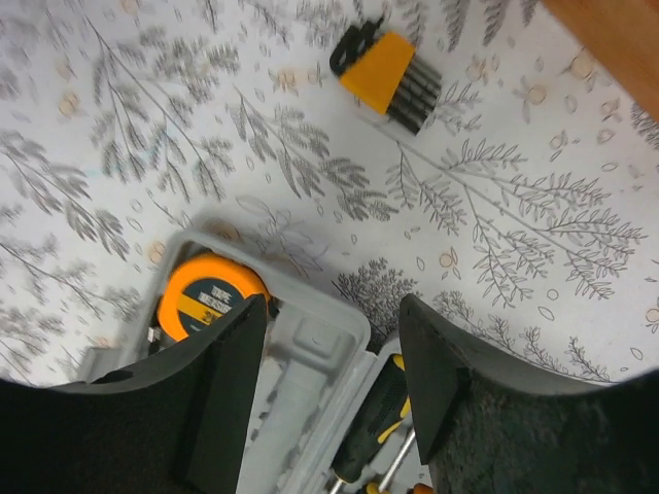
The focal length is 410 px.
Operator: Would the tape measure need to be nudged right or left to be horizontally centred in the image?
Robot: Right
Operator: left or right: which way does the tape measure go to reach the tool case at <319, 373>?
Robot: Right
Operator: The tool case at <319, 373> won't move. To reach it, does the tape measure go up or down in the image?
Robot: Down
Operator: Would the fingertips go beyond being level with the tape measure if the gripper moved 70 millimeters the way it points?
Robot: Yep
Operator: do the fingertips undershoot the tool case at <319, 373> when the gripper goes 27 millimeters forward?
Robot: Nope
